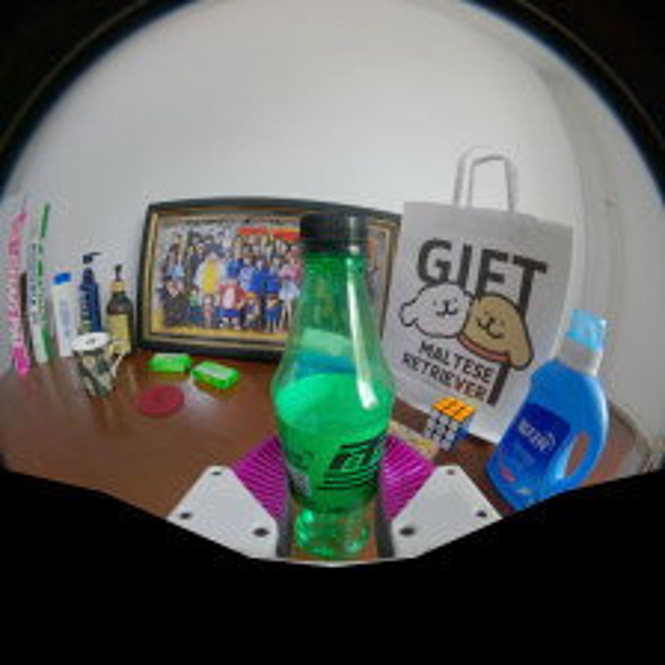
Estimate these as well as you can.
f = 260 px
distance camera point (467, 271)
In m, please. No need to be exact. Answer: 0.35m.
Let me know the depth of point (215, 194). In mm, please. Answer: 524mm.
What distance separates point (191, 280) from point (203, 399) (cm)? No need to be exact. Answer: 28cm.
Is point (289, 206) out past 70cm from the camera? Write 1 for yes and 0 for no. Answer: 0
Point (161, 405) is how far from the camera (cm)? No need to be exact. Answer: 34cm.
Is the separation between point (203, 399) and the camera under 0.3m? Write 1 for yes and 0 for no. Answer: 0
